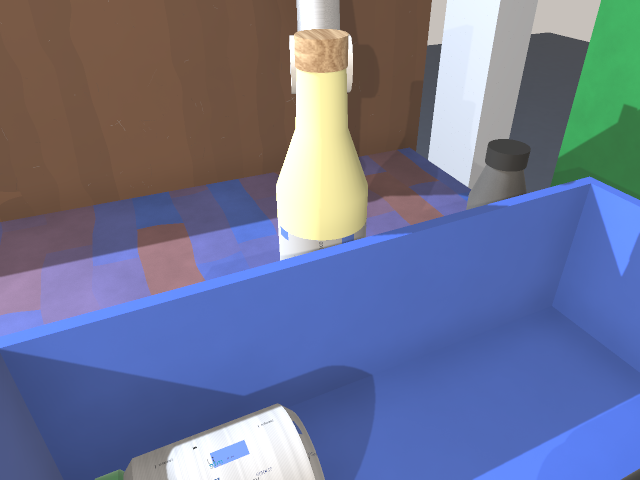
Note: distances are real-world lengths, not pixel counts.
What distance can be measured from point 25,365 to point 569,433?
321 millimetres

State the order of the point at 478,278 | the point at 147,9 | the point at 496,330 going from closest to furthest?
the point at 478,278 < the point at 496,330 < the point at 147,9

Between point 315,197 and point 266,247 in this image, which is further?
point 266,247

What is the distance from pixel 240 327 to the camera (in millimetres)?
287

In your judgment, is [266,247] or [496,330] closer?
[496,330]

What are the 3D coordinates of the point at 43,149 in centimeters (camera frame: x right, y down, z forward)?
(-29.8, -9.8, 53.9)

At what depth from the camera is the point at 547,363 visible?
1.229 feet

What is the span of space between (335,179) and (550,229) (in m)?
0.181

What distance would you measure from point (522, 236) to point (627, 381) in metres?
0.128

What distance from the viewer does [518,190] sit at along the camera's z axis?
369 mm

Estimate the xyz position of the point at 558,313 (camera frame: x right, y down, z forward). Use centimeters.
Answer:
(20.1, 6.2, 42.1)

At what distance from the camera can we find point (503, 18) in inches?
49.65

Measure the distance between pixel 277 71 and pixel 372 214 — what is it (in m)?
0.206

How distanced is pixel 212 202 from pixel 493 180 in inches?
13.42

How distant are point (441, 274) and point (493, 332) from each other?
9.7cm

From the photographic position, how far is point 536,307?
420mm

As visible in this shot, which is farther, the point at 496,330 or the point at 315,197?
the point at 496,330

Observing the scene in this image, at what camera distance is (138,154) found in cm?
58.1

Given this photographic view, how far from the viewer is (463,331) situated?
39.0cm

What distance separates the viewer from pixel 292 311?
299mm

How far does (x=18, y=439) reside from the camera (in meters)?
0.224

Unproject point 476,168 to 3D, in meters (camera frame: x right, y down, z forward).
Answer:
(0.466, -0.213, 1.487)

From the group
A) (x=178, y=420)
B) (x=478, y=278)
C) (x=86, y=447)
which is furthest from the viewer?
(x=478, y=278)
